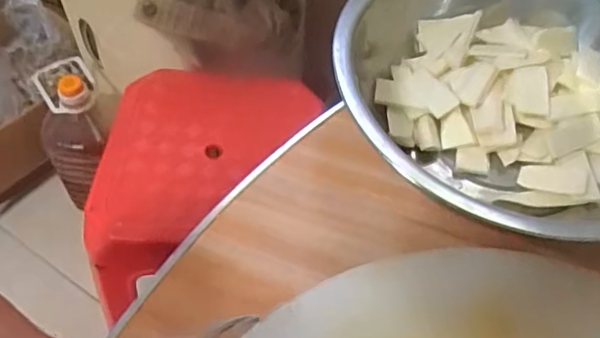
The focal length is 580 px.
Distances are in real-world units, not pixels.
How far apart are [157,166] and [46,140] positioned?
0.395 meters

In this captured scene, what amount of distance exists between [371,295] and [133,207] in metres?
0.443

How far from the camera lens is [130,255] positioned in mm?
737

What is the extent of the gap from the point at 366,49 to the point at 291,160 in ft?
0.517

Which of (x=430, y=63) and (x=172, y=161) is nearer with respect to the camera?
(x=430, y=63)

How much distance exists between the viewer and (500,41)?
0.491 meters

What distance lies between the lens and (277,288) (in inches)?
15.47

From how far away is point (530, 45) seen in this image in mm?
474

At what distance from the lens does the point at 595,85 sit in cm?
44.8

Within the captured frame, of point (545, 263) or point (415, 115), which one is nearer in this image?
point (545, 263)

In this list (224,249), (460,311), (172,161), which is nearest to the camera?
(460,311)

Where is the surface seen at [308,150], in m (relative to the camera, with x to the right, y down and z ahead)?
(0.008, -0.015, 0.462)

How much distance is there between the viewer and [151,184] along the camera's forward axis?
73.8 centimetres

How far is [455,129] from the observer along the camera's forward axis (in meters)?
0.450

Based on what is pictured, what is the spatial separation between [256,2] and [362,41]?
12.43 inches

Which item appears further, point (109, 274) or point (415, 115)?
point (109, 274)

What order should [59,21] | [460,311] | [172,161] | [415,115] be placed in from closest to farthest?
[460,311] → [415,115] → [172,161] → [59,21]

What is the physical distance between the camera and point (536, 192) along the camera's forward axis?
1.412 ft

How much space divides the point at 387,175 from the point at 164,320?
0.633ft

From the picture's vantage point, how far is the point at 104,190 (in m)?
0.746

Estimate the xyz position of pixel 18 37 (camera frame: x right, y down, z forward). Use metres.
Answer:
(-0.608, -0.288, 1.288)

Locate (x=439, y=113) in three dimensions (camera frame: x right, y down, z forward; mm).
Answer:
(113, -45, 457)

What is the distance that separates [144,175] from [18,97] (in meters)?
0.668
